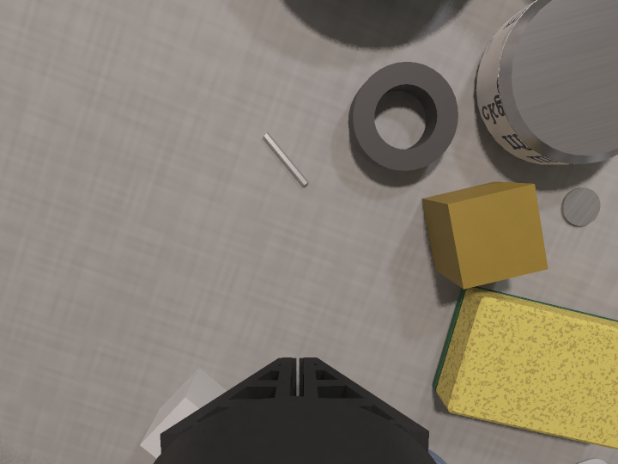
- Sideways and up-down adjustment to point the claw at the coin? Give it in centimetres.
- Right 15.9 cm, then up 4.0 cm
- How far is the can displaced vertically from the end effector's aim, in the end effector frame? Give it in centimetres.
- Up 10.2 cm
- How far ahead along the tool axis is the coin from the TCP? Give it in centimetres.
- 11.9 cm
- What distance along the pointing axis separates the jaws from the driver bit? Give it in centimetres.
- 11.4 cm
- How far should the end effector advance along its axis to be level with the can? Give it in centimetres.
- 8.7 cm
